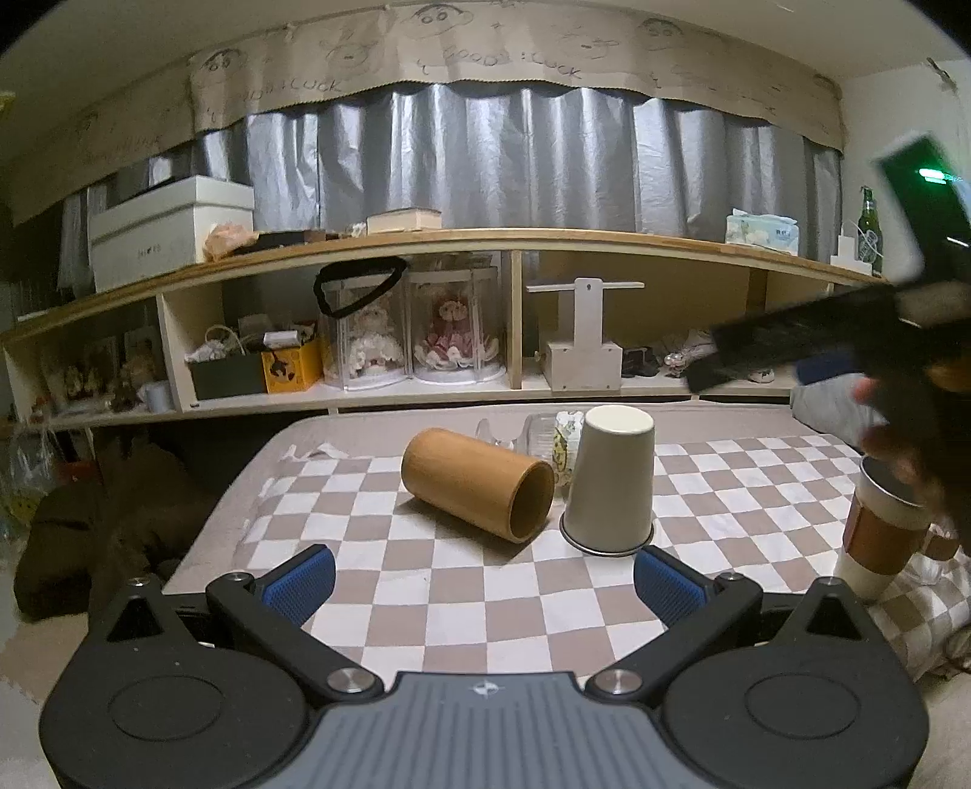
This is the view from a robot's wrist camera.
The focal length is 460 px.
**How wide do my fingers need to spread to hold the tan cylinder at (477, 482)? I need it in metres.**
~0.067 metres

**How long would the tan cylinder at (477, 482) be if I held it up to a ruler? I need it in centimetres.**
~13.5 centimetres

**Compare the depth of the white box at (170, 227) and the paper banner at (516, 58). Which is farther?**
The paper banner

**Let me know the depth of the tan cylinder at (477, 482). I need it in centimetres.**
~35.2 centimetres

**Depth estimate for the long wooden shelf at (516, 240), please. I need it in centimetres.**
~69.3 centimetres

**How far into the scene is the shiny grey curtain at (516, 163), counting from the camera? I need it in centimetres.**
~91.1 centimetres

